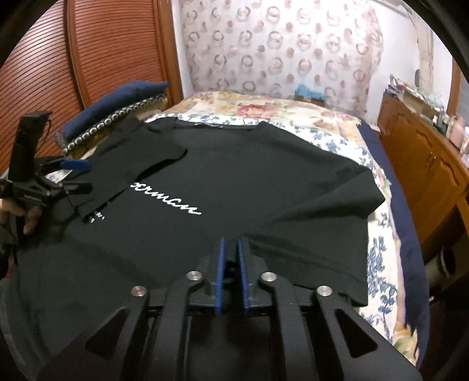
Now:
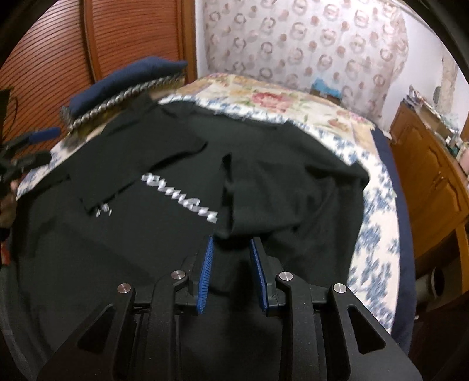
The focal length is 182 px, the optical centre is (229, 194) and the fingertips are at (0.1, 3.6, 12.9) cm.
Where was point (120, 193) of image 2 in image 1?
[112, 201]
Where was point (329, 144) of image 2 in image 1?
[313, 140]
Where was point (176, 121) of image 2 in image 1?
[160, 135]
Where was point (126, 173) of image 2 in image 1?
[115, 184]
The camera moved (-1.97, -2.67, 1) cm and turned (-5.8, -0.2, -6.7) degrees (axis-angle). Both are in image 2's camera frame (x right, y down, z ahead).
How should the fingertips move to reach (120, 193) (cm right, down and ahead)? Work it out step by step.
In image 1: (112, 201)
Lens distortion: large, but it has little effect on this depth
Corrected for the turn = (112, 201) rotated by (5.8, 0.2, 6.7) degrees = (113, 169)
Disparity in y = 169 − 193 = -24 px
Pixels from centre = 169 − 194 = -25 px
Depth = (focal length × move down − pixels from centre × move ahead) ÷ disparity = (182 × (-2.67) − (-25) × 1) ÷ (-24) = (-485.94 − (-25)) ÷ (-24) = -460.94 ÷ (-24) = 19.2 cm
Right of the camera ≈ -13.2 cm
Down from the camera ≈ -0.1 cm
From the fingertips = (right, down, depth) − fingertips = (-13.2, -0.1, 19.2) − (0.1, 3.6, 12.9) = (-13.3, -3.7, 6.3) cm
If I closed now, would that point be between the fingertips? no
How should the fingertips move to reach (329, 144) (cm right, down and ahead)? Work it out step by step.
In image 1: (313, 140)
Lens distortion: too large to triangulate
Depth by eye ≈ 25.7 cm
Right of the camera ≈ 16.3 cm
Down from the camera ≈ -8.1 cm
From the fingertips = (right, down, depth) − fingertips = (16.3, -8.1, 25.7) − (0.1, 3.6, 12.9) = (16.2, -11.7, 12.8) cm
If I closed now, would that point be between the fingertips? no
